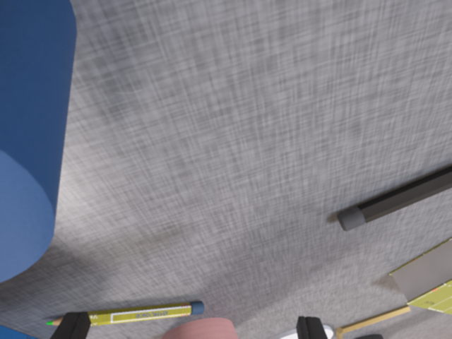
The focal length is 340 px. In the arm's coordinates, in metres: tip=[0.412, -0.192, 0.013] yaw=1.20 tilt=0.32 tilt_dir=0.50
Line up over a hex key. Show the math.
Hex key: at (371, 320)
Spot straight below the gripper: (174, 206)
Offset right in the image ≈ 0.183 m
Offset up in the image ≈ -0.245 m
Image right, in the arm's axes = (cos(yaw), sin(yaw)) = (cos(1.20), sin(1.20)) = (0.362, 0.932)
Image up, in the arm's axes = (-sin(yaw), cos(yaw)) = (-0.932, 0.362)
Move = offset right * image right + offset up * image up = 0.183 * (0.362, 0.932) + (-0.245) * (-0.932, 0.362) = (0.295, 0.082) m
New position = tip + move = (0.412, -0.192) + (0.295, 0.082) = (0.707, -0.110) m
Distance to move = sqrt(0.295^2 + 0.082^2) = 0.306 m
Lined up before moving (within 0.02 m)? 0.306 >= 0.02, so no
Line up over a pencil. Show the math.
Pencil: at (141, 313)
Spot straight below the gripper: (174, 206)
Offset right in the image ≈ -0.030 m
Offset up in the image ≈ -0.092 m
Image right, in the arm's axes = (cos(yaw), sin(yaw)) = (cos(1.20), sin(1.20)) = (0.362, 0.932)
Image up, in the arm's axes = (-sin(yaw), cos(yaw)) = (-0.932, 0.362)
Move = offset right * image right + offset up * image up = -0.030 * (0.362, 0.932) + (-0.092) * (-0.932, 0.362) = (0.075, -0.061) m
New position = tip + move = (0.412, -0.192) + (0.075, -0.061) = (0.487, -0.253) m
Distance to move = sqrt(0.075^2 + (-0.061)^2) = 0.097 m
Lined up before moving (within 0.02 m)? 0.097 >= 0.02, so no
